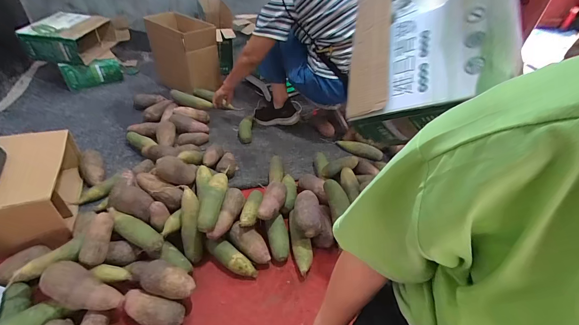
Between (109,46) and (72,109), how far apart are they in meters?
0.57

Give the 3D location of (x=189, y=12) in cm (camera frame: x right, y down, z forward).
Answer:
(-69.9, -104.7, 195.1)

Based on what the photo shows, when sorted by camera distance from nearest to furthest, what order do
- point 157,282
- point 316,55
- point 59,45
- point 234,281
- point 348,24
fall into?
point 157,282 → point 234,281 → point 348,24 → point 316,55 → point 59,45

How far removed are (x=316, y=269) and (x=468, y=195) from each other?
663mm

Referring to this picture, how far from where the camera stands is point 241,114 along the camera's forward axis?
4.759 ft

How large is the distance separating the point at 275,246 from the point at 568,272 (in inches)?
26.95

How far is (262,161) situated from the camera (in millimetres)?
1138

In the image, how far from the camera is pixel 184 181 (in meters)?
0.88

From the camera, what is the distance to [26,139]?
90.7 cm

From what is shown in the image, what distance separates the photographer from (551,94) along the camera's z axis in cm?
15.7

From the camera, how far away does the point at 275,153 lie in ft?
3.81

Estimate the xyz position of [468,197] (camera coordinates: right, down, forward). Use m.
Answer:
(0.115, 0.022, 0.178)

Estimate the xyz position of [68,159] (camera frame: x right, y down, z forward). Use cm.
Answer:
(-82.7, -1.0, 104.3)

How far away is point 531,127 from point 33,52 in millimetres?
1986

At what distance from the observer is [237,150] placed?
119.4 centimetres

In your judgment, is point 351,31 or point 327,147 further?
point 327,147

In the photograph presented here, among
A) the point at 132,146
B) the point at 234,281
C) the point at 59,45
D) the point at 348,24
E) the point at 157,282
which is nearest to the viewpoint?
the point at 157,282

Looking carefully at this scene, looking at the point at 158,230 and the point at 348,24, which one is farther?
the point at 348,24

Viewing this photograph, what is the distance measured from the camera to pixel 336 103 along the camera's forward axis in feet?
3.83

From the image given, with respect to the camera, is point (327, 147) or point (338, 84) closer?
point (338, 84)

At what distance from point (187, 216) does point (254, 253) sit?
20.9cm

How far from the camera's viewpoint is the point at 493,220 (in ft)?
0.61

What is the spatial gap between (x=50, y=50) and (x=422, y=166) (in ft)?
6.08
